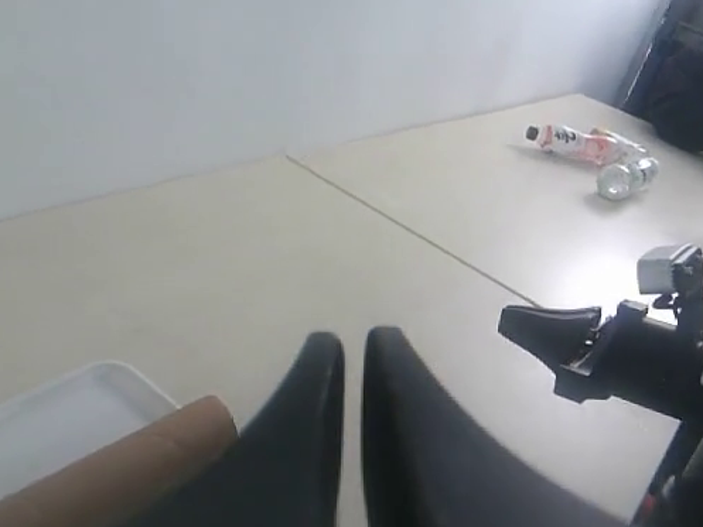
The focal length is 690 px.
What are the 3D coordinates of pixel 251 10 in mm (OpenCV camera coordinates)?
(-139, -350, 947)

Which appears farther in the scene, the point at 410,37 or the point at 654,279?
the point at 410,37

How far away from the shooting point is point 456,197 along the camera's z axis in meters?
1.226

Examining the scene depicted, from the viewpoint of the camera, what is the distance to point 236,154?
108.3 cm

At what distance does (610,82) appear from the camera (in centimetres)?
238.6

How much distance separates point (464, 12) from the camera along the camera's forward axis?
140.1 cm

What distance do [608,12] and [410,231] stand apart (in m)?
1.401

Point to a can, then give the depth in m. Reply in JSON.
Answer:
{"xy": [597, 151], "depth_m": 1.610}

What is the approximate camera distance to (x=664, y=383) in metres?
0.487

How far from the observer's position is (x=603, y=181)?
1474 mm

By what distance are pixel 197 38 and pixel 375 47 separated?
16.19 inches

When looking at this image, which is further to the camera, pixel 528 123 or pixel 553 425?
pixel 528 123

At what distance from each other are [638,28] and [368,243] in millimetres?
1836

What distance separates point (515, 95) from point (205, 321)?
1.323 metres

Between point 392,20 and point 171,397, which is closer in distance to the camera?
point 171,397

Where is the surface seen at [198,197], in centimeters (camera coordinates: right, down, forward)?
(-21.6, -9.4, 98.4)

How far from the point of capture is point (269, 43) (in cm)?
100.7

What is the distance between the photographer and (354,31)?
114.9cm
